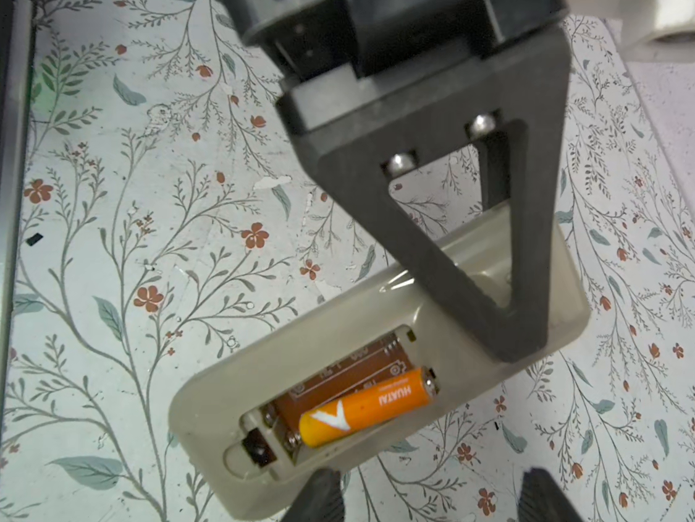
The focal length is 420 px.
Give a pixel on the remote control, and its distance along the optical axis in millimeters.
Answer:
(222, 409), 130 millimeters

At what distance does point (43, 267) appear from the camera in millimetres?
293

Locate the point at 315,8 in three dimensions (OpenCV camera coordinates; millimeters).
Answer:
(-5, -41, 73)

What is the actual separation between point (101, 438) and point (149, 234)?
12.0 cm

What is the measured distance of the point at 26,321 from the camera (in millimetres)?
281

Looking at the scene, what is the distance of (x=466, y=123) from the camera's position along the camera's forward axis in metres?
0.092

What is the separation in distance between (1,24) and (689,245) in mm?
711

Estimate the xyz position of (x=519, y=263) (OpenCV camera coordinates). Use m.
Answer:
(0.047, 0.001, 0.106)

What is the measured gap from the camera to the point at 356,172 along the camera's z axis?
9.4 centimetres

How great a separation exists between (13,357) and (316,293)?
0.559ft

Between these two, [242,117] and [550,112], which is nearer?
[550,112]

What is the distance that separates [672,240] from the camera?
1.533ft

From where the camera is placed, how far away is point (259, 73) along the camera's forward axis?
38.9 cm

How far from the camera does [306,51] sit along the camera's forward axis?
0.284 ft

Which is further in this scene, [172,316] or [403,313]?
[172,316]

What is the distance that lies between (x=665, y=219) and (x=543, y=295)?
0.526 m

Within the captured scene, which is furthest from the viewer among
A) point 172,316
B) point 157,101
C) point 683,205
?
point 683,205

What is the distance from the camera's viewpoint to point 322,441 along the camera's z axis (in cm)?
13.1
